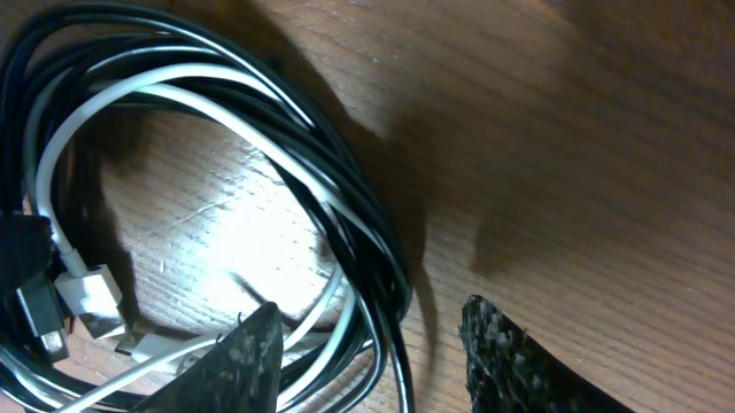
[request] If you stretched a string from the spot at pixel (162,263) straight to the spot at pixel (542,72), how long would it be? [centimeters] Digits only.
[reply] 12.3
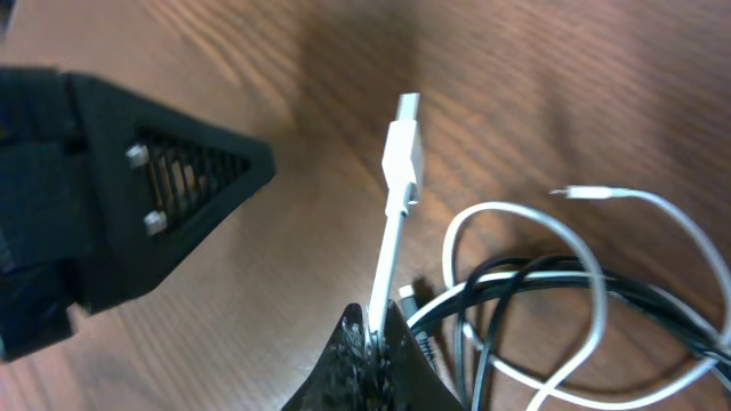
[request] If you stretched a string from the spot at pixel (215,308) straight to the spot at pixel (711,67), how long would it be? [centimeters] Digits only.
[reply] 29.7
